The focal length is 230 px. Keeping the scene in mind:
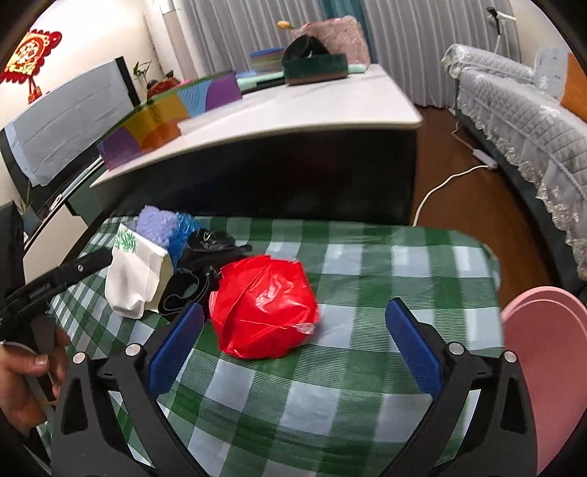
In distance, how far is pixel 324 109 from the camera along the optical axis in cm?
17.7

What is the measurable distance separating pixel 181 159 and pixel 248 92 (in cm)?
40.3

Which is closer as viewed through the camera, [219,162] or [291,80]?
[219,162]

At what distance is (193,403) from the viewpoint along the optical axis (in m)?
0.121

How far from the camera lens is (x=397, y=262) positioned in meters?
0.168

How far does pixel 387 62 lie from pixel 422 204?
59.46 inches

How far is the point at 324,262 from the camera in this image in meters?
0.187

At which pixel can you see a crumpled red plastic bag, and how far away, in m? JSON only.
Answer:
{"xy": [262, 305], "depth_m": 0.140}

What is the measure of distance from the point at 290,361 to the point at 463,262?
157 millimetres

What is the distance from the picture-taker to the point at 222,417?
0.112 metres

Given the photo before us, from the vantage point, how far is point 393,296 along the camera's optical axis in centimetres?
14.9

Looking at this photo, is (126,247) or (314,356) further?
(126,247)

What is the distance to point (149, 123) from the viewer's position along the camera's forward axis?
0.233m

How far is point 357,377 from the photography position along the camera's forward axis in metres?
0.116

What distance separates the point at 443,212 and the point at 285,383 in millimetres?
697

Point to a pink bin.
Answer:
[543, 352]

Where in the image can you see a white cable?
(448, 179)

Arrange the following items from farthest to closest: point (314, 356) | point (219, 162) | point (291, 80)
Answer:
1. point (291, 80)
2. point (219, 162)
3. point (314, 356)

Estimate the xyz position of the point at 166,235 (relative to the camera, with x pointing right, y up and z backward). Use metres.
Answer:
(-0.129, 0.006, -0.205)

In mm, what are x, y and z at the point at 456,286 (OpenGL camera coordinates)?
(124, -34, -137)

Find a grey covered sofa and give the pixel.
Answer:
(514, 110)
